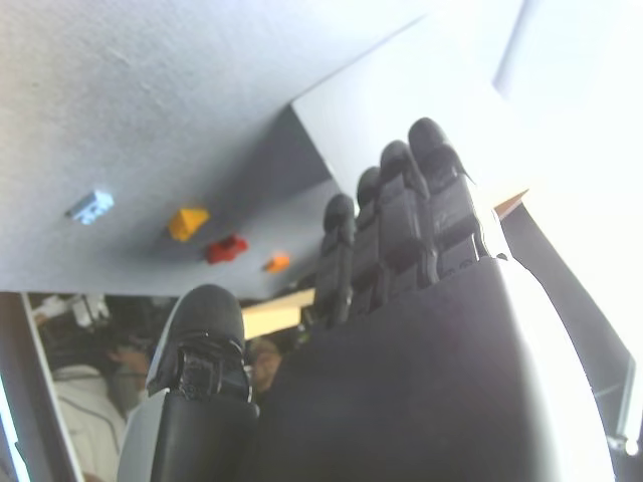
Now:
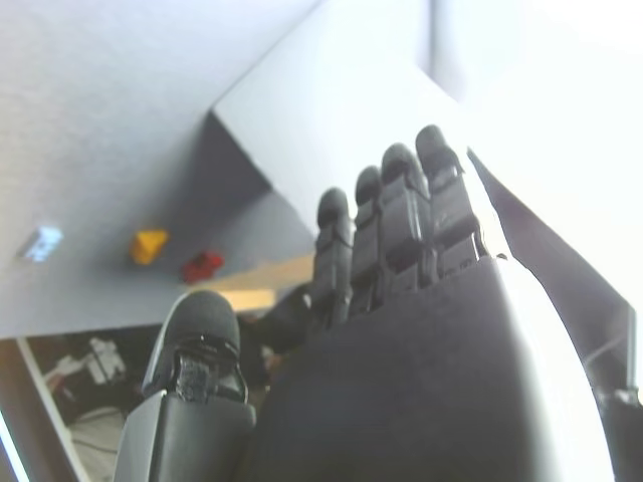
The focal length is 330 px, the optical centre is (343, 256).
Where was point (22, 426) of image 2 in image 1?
[17, 378]
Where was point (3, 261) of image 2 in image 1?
[50, 218]
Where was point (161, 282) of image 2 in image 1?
[186, 259]
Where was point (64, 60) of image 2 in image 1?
[174, 35]
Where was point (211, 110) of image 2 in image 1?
[289, 105]
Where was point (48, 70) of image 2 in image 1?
[155, 42]
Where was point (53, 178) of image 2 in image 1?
[124, 146]
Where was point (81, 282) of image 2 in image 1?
[115, 249]
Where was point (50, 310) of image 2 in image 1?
[77, 271]
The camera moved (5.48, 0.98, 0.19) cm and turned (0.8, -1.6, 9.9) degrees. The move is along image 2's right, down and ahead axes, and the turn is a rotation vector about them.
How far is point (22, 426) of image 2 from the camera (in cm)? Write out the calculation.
Same point in image 1: (17, 378)
Lens distortion: too large to triangulate
Depth by eye ~ 49.0 cm
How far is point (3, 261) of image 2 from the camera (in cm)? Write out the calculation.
Same point in image 1: (50, 218)
Lens distortion: too large to triangulate
Depth by eye ~ 28.2 cm
